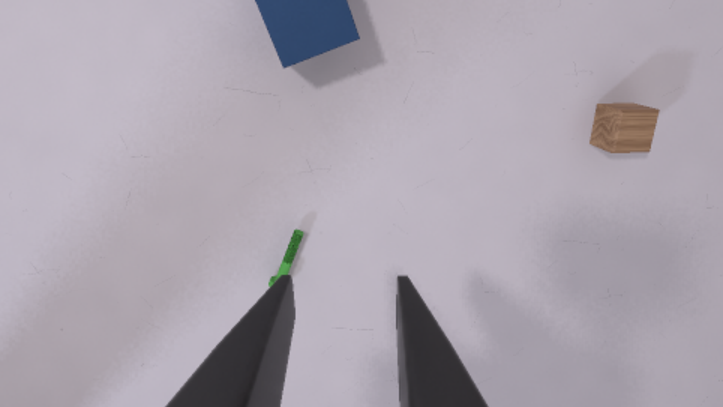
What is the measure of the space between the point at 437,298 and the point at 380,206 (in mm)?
76

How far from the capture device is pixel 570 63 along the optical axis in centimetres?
27.2

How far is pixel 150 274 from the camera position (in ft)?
0.921

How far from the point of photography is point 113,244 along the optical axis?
27.2cm

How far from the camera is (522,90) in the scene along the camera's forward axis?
0.274 meters

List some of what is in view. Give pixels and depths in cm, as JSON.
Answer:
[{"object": "cube", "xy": [305, 9], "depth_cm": 21.0}, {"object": "bolt", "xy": [288, 256], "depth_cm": 28.0}, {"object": "block", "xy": [624, 128], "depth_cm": 26.4}]

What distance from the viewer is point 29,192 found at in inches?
10.07

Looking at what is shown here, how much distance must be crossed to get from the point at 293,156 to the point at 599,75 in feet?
0.588

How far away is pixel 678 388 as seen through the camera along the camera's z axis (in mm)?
377

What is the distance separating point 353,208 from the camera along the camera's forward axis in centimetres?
28.4

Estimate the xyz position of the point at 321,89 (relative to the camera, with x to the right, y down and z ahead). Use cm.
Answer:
(-2.1, -6.0, 25.8)

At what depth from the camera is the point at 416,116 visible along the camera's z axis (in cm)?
27.0

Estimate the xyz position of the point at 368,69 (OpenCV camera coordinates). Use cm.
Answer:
(0.4, -7.0, 25.8)
